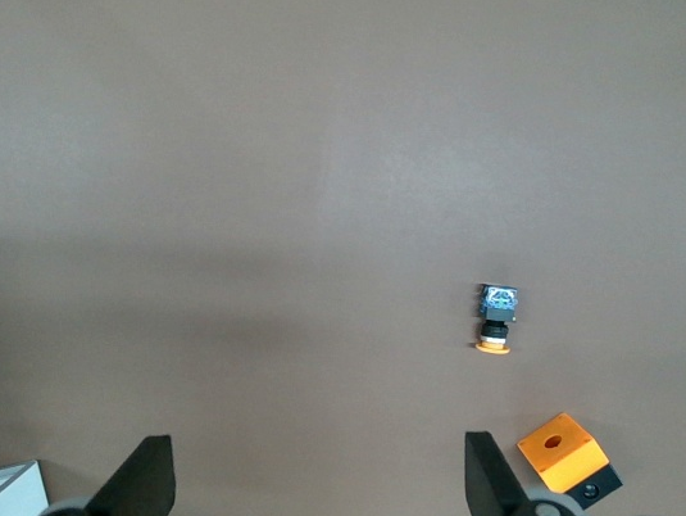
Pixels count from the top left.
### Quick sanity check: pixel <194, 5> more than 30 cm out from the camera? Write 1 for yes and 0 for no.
1

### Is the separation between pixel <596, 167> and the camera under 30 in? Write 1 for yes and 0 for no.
1

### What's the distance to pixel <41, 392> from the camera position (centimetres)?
The camera is 59.7 cm from pixel <41, 392>.

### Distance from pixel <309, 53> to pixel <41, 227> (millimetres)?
Looks like 370 mm.

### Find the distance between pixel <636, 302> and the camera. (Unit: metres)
About 0.586 m from the camera.

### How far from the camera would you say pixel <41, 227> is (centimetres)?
Looks like 57.9 cm.

